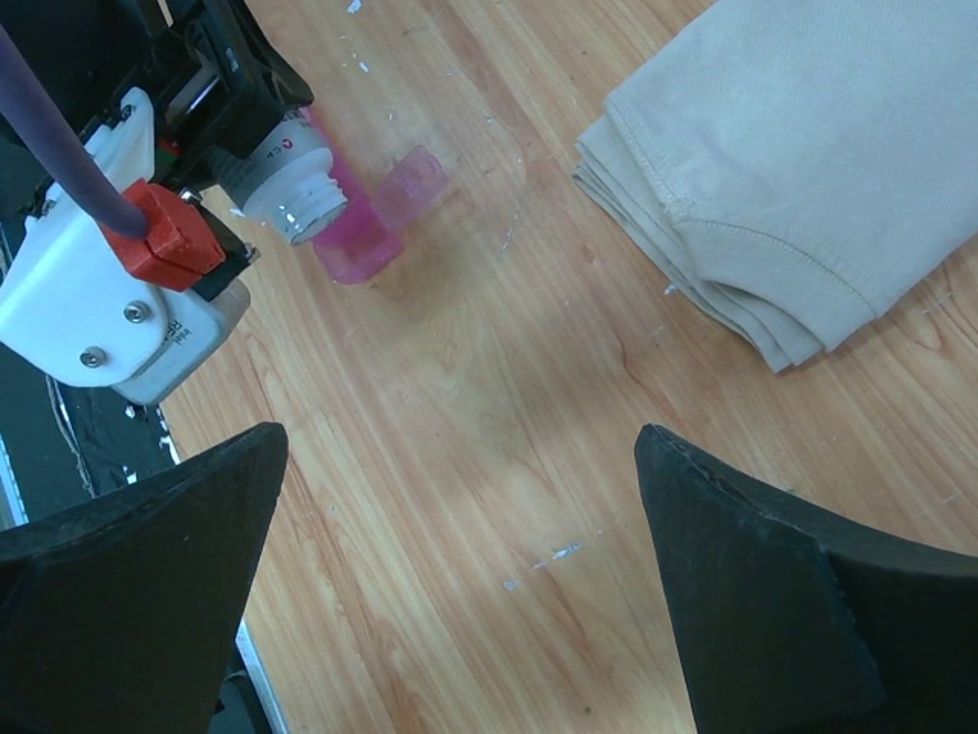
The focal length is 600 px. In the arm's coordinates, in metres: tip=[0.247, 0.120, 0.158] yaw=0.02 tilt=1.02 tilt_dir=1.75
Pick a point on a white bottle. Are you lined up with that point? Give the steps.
White bottle: pixel (280, 187)
Going straight down, the gripper lands at: (549, 442)
Gap right in the picture ≈ -0.110 m
Gap up in the picture ≈ 0.114 m
Picture right, in the arm's axes = (cos(yaw), sin(yaw)) = (cos(0.02), sin(0.02)) = (1.000, 0.020)
Picture up, in the arm's axes = (-sin(yaw), cos(yaw)) = (-0.020, 1.000)
Move = gap right · picture right + gap up · picture up = -0.110 · (1.000, 0.020) + 0.114 · (-0.020, 1.000) = (-0.112, 0.112) m
Goal = tip + move = (0.247, 0.120) + (-0.112, 0.112) = (0.135, 0.232) m
Distance to move = √((-0.112)² + 0.112²) = 0.158 m
Lined up (within 0.02 m)? 0.158 ≥ 0.02, so no
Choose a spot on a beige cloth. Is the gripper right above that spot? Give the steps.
Beige cloth: pixel (786, 159)
Going straight down, the gripper lands at: (549, 442)
Gap right in the picture ≈ 0.106 m
Gap up in the picture ≈ 0.117 m
Picture right, in the arm's axes = (cos(yaw), sin(yaw)) = (cos(0.02), sin(0.02)) = (1.000, 0.020)
Picture up, in the arm's axes = (-sin(yaw), cos(yaw)) = (-0.020, 1.000)
Move = gap right · picture right + gap up · picture up = 0.106 · (1.000, 0.020) + 0.117 · (-0.020, 1.000) = (0.104, 0.119) m
Goal = tip + move = (0.247, 0.120) + (0.104, 0.119) = (0.351, 0.239) m
Distance to move = √(0.104² + 0.119²) = 0.158 m
Lined up (within 0.02 m)? 0.158 ≥ 0.02, so no
